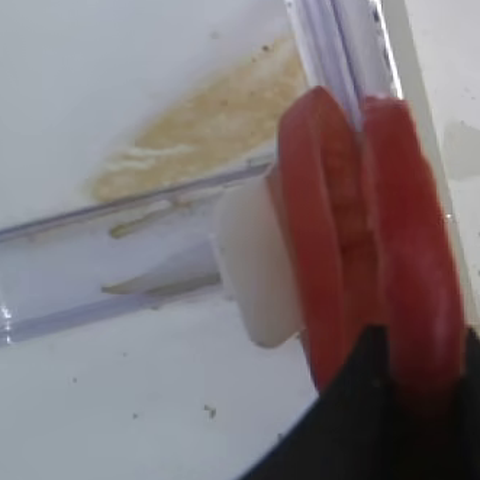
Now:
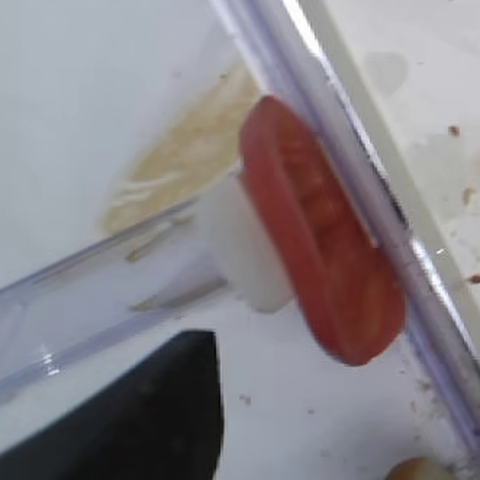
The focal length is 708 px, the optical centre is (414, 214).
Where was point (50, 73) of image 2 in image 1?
[62, 3]
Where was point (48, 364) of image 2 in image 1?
[5, 332]
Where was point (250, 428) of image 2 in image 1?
[214, 442]
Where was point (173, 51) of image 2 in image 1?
[211, 7]
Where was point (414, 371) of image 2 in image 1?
hidden
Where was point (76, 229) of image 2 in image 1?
[58, 188]
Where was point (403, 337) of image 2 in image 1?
hidden
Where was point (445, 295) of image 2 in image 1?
hidden
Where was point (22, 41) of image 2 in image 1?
out of view
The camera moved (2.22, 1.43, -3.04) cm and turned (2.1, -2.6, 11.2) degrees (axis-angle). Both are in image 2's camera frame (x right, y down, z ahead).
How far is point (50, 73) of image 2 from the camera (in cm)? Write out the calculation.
Match in image 1: (62, 3)
Lens distortion: small
Corrected for the turn = (62, 3) rotated by (-2.1, 2.6, -11.2) degrees = (73, 102)
Shift in y = 102 - 73 = 29 px
Pixels from centre = 102 - 214 = -112 px
Depth = (focal length * move down - pixels from centre * move ahead) / shift = (708 * 1.43 - (-112) * (-3.04)) / 29 = (1012.44 - 340.48) / 29 = 671.96 / 29 = 23.2 cm
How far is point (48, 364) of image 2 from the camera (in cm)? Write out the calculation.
Match in image 1: (5, 332)
Lens distortion: small
Corrected for the turn = (5, 332) rotated by (-2.1, 2.6, -11.2) degrees = (76, 429)
Shift in y = 429 - 364 = 65 px
Pixels from centre = 429 - 214 = 215 px
Depth = (focal length * move down - pixels from centre * move ahead) / shift = (708 * 1.43 - 215 * (-3.04)) / 65 = (1012.44 - (-653.6)) / 65 = 1666.04 / 65 = 25.6 cm
